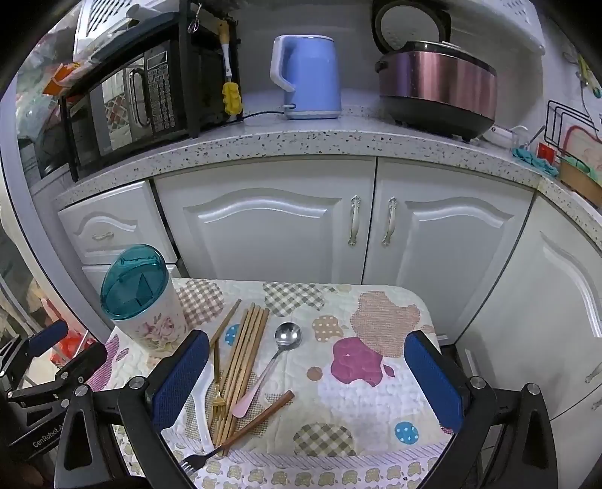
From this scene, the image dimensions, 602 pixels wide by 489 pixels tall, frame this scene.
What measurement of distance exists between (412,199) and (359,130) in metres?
0.17

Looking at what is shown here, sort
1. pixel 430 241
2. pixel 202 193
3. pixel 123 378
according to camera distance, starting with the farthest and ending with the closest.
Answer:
pixel 430 241 → pixel 202 193 → pixel 123 378

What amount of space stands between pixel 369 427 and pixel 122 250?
2.174 ft

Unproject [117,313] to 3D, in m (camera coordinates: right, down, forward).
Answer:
(-0.256, 0.065, 0.239)

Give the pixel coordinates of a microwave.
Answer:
(131, 102)

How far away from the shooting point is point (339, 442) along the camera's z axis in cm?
21.3

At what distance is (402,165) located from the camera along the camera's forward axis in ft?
1.16

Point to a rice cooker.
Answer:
(436, 82)

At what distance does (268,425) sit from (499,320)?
692 millimetres

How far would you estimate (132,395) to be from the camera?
0.174 feet

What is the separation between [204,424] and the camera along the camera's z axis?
226 mm

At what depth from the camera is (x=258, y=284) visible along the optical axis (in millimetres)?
422

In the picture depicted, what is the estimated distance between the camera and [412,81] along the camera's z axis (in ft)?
1.11

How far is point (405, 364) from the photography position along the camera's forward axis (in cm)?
28.7

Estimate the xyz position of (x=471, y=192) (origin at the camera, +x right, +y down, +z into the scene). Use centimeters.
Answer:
(34.3, -15.3, 36.6)

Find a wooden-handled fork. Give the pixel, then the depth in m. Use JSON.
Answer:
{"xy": [245, 433], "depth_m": 0.221}

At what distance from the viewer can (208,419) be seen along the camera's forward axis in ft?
0.76

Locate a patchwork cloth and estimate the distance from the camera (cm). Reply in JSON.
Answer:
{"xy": [376, 406], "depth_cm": 24.5}

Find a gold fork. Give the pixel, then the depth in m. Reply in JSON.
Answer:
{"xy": [216, 390], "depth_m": 0.264}

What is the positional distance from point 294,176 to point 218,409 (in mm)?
378

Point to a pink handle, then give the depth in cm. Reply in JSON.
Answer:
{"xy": [246, 403], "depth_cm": 25.4}

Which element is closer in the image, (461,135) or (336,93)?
(461,135)
